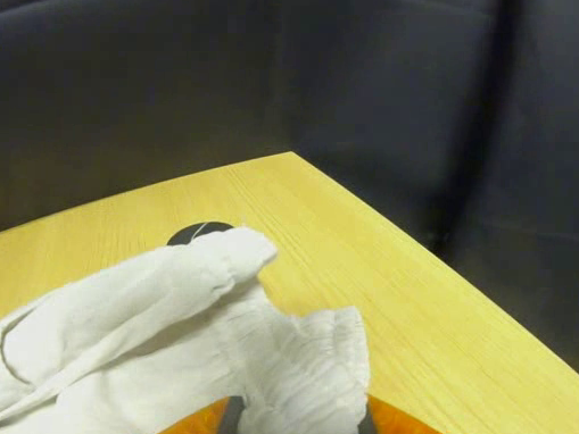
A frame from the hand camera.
Of the cloth at x=32, y=378 and pixel x=279, y=43, the camera is farther from pixel x=279, y=43.
The cloth at x=32, y=378 and pixel x=71, y=131 sit about 9.1 in from each other.
The distance between the camera and pixel x=484, y=323 comes out to 6.7 in.
Pixel x=380, y=269 appears at a camera distance of 8.5 in.
The distance between the camera and pixel x=16, y=228 comes out to 11.3 in.
Pixel x=71, y=131 has a depth from the camera of 10.5 in.
From the viewpoint of this photo, pixel x=305, y=249 is 9.5 in away.
